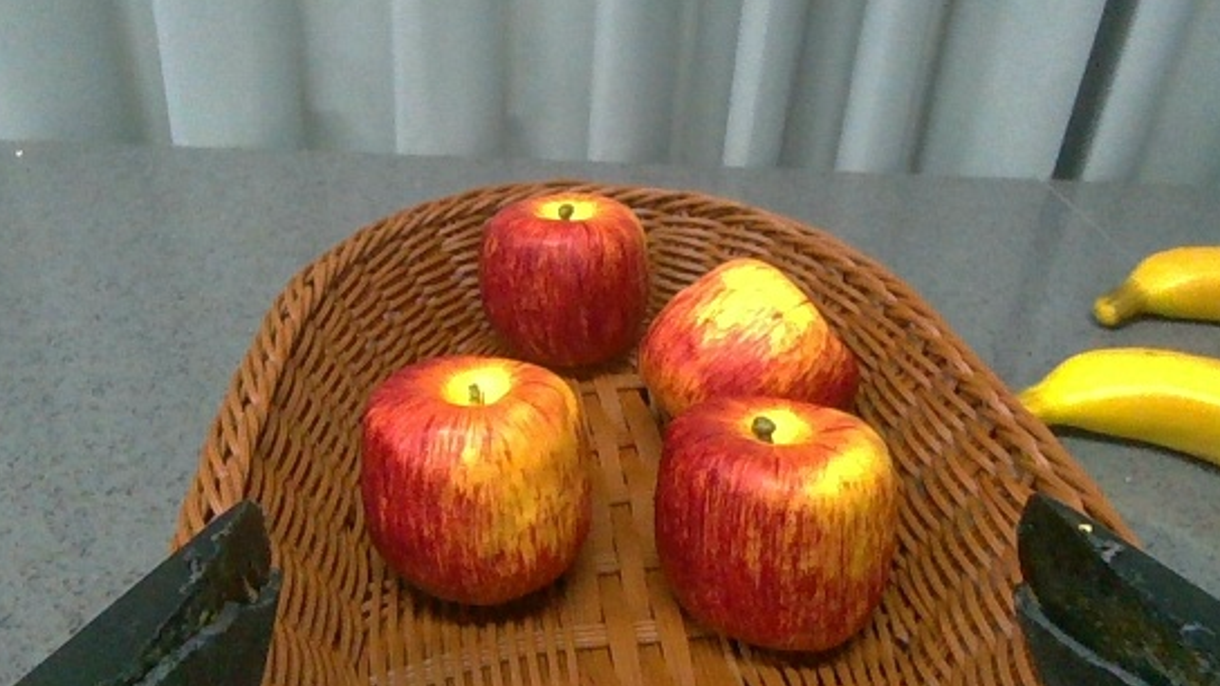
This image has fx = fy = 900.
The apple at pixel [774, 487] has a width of 0.064 metres.
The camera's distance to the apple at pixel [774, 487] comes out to 0.227 metres.
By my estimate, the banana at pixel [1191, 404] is 0.353 metres from the camera.
